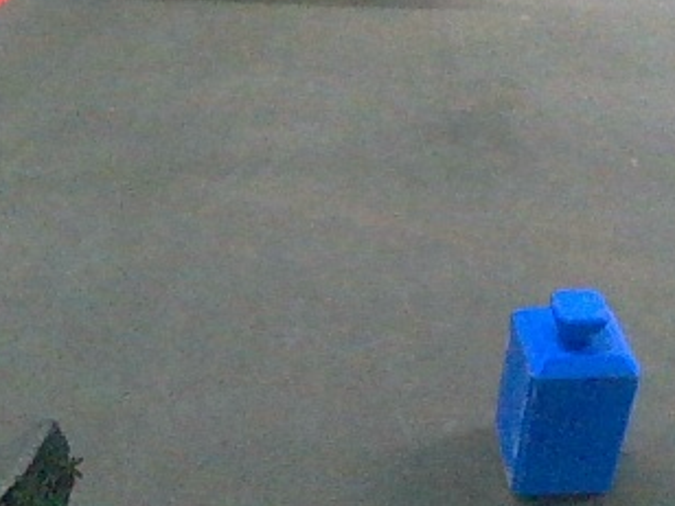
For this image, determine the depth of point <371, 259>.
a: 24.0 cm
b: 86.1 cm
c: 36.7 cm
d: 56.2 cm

d

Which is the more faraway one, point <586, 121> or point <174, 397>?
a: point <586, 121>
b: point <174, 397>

a

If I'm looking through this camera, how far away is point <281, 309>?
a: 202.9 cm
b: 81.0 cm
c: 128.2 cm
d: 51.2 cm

d

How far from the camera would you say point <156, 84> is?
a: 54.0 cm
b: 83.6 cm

b

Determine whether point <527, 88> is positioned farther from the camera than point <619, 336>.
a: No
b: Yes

b

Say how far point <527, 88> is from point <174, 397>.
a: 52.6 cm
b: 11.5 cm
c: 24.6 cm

a

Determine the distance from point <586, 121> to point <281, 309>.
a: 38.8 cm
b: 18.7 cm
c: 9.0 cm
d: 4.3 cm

a

